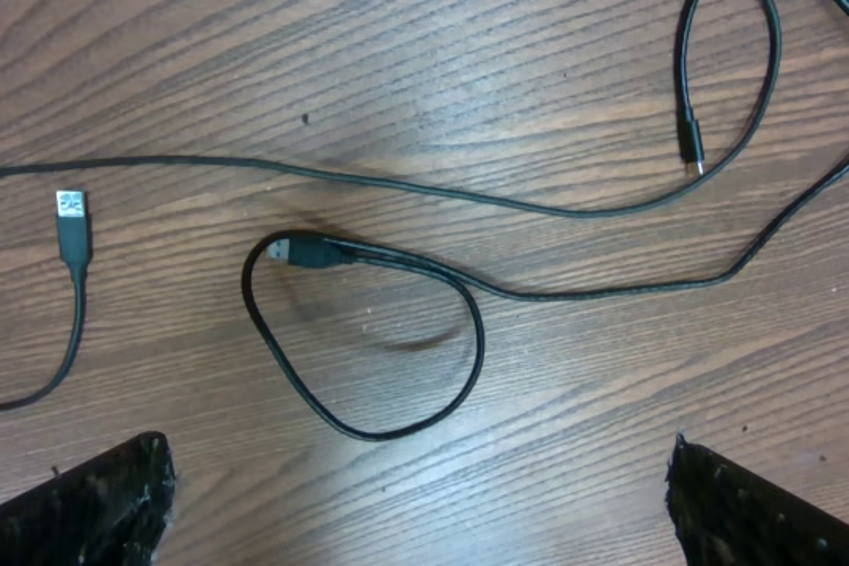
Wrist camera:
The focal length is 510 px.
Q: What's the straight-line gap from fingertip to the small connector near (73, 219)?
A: approx. 26.2 centimeters
